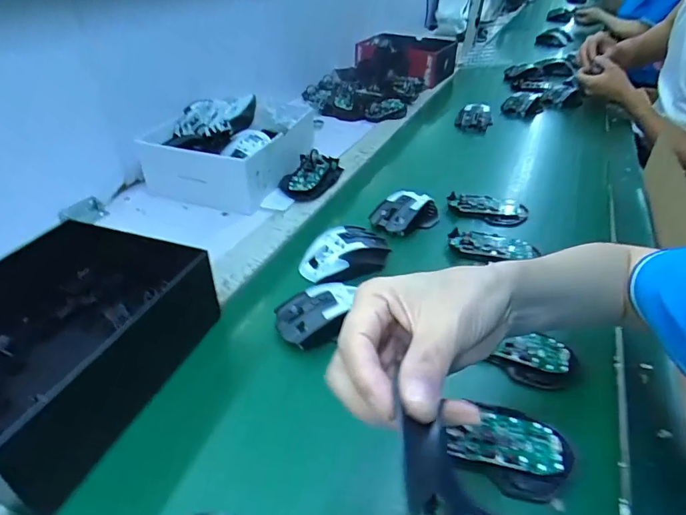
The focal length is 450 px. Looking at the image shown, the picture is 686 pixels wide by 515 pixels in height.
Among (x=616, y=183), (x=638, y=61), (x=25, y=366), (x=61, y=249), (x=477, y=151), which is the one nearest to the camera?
(x=25, y=366)

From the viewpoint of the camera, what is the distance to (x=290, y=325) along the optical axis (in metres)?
0.45

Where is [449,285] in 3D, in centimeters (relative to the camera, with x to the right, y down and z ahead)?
(5.5, 1.4, 23.2)

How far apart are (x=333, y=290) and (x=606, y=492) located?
0.941 ft

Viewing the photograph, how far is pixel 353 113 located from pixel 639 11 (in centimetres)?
125.8

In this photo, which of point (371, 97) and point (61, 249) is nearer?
point (61, 249)

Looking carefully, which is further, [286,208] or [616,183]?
[616,183]

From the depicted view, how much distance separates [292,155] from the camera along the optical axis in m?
0.73

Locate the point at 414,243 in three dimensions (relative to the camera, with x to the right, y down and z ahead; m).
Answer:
(0.095, -0.018, 0.594)

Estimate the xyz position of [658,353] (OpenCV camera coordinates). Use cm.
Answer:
(31.0, 9.4, 43.9)

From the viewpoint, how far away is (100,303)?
18.33 inches

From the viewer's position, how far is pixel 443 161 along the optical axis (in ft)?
3.09

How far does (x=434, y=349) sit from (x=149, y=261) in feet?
1.18

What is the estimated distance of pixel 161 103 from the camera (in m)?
1.12

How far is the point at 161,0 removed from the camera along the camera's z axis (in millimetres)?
896

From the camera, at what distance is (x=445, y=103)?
1159 millimetres

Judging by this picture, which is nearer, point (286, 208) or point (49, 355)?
point (49, 355)

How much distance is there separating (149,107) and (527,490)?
1.13 metres

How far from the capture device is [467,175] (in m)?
1.00

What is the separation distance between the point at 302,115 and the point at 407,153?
0.23m

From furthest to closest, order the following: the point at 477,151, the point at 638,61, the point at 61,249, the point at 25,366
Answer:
the point at 638,61 > the point at 477,151 > the point at 61,249 > the point at 25,366

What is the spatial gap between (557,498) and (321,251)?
13.32 inches

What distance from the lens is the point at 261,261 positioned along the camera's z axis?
0.56 metres
